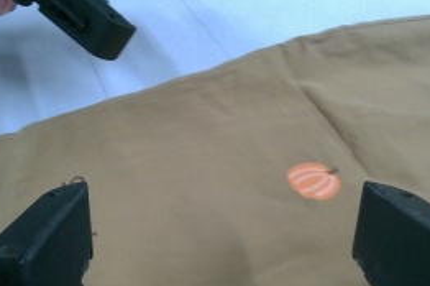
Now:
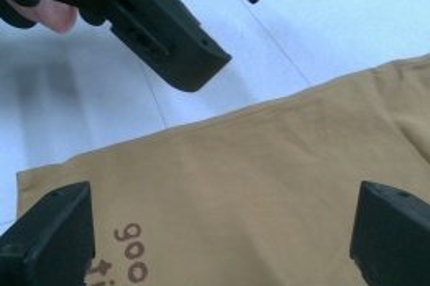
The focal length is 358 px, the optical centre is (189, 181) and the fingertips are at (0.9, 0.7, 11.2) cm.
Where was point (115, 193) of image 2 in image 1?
[62, 155]
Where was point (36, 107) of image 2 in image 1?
out of view
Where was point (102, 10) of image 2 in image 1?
out of view
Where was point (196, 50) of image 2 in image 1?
[106, 22]
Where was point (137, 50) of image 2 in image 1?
[59, 24]
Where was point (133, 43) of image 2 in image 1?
[56, 19]
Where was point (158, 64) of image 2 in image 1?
[78, 36]
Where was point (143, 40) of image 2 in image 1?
[63, 16]
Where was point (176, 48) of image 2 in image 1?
[90, 21]
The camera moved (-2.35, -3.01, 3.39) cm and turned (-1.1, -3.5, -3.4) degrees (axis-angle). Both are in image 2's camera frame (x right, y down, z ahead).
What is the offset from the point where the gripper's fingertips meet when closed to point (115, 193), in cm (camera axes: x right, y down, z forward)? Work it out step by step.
In image 1: (62, 155)
Lens distortion: small
With the camera's turn undone = (62, 155) rotated by (1.1, 3.5, 3.4) degrees = (88, 142)
Parallax in y = 142 − 193 = -51 px
Pixels from centre = 142 − 181 = -39 px
Depth = (focal length × move down − pixels from centre × move ahead) ÷ parallax = (358 × (-3.01) − (-39) × 3.39) ÷ (-51) = (-1077.58 − (-132.21)) ÷ (-51) = -945.37 ÷ (-51) = 18.5 cm
Right of the camera = (x − centre x) × depth ÷ focal length = (115 − 189) × 18.5 ÷ 358 = -3.8 cm
Down from the camera = (y − centre y) × depth ÷ focal length = (193 − 181) × 18.5 ÷ 358 = 0.6 cm
From the fingertips = (right, down, depth) − fingertips = (-3.8, 0.6, 18.5) − (0.9, 0.7, 11.2) = (-4.7, -0.1, 7.3) cm
Between the fingers? no
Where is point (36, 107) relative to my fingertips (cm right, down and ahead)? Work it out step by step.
In image 1: out of view, so can't triangulate
Depth by eye ≈ 21.9 cm
Right of the camera = (x − centre x) × depth ÷ focal length = (36 − 189) × 21.9 ÷ 358 = -9.4 cm
Down from the camera = (y − centre y) × depth ÷ focal length = (107 − 181) × 21.9 ÷ 358 = -4.5 cm
From the fingertips = (right, down, depth) − fingertips = (-9.4, -4.5, 21.9) − (0.9, 0.7, 11.2) = (-10.3, -5.2, 10.7) cm
Between the fingers? no
